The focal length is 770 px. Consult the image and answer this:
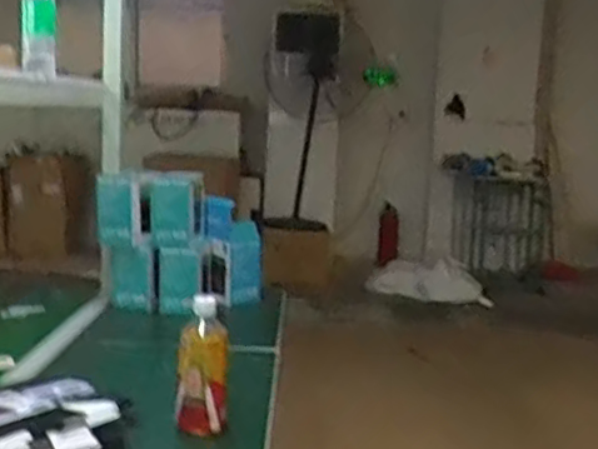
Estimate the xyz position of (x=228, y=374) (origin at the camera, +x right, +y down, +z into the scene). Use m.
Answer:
(-0.104, 0.218, 1.125)

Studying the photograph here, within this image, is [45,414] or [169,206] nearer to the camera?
[45,414]

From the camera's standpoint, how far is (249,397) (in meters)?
1.149

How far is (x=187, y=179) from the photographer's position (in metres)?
1.761

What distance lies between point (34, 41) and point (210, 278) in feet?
2.253

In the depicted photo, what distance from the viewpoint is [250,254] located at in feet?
6.149

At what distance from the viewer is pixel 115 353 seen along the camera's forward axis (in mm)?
1663

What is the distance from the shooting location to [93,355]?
165.0 cm

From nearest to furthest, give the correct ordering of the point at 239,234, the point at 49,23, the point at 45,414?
the point at 45,414, the point at 49,23, the point at 239,234

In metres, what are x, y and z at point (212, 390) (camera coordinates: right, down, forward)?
(-0.124, 0.236, 1.097)

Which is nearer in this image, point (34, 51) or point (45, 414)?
point (45, 414)

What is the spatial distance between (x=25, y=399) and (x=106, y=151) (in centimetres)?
99.0

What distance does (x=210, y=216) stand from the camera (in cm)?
192.5

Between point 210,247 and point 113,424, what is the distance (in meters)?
0.902

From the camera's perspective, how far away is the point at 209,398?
43.20 inches

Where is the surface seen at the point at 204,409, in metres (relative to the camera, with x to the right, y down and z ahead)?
(-0.135, 0.263, 1.098)

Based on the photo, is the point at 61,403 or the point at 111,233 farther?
the point at 111,233

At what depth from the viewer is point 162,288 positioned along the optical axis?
1.794 meters

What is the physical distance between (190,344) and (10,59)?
1.210m

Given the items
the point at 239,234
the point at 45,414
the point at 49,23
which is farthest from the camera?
the point at 239,234

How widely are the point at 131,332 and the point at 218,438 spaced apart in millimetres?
675

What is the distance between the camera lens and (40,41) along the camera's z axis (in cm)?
161.7

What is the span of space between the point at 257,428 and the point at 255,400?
0.135 ft
